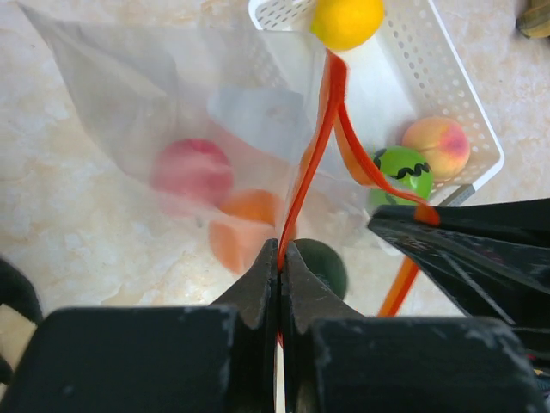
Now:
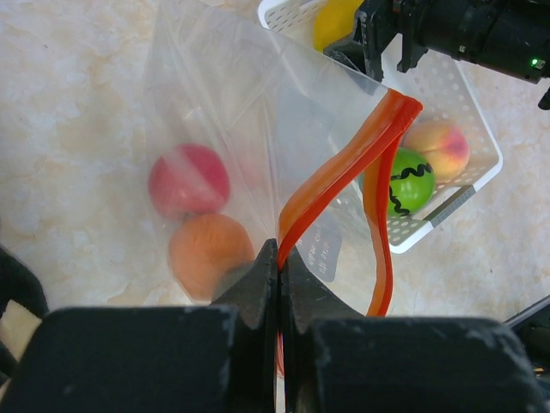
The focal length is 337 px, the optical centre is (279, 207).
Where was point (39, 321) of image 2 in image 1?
[32, 325]
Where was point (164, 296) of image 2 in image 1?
[157, 298]
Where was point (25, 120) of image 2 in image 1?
[13, 122]
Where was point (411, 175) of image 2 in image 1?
[407, 174]
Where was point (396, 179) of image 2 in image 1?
[392, 178]
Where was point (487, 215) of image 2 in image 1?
hidden
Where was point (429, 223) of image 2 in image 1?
hidden
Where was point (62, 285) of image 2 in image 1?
[55, 288]
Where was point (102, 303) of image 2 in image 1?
[96, 305]
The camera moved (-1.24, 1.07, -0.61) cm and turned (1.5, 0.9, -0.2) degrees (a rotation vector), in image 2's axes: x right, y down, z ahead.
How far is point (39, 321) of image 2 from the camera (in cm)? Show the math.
Same point in image 1: (32, 325)
Lens distortion: small
With the camera's turn undone = (32, 325) rotated by (-1.5, -0.9, 0.2) degrees = (21, 336)
Disparity in x = 21 − 39 = -18 px
Pixels from centre = 21 − 279 = -258 px
Depth = (focal length × move right − pixels from centre × move ahead) / disparity = (337 × (-1.24) − (-258) × (-0.61)) / (-18) = (-417.88 − 157.38) / (-18) = -575.26 / (-18) = 32.0 cm
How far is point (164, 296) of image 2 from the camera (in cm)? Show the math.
Same point in image 1: (157, 298)
Lens distortion: small
With the camera's turn undone = (157, 298) rotated by (-1.5, -0.9, 0.2) degrees = (150, 308)
Disparity in x = 150 − 164 = -14 px
Pixels from centre = 150 − 279 = -129 px
Depth = (focal length × move right − pixels from centre × move ahead) / disparity = (337 × (-1.24) − (-129) × (-0.61)) / (-14) = (-417.88 − 78.69) / (-14) = -496.57 / (-14) = 35.5 cm
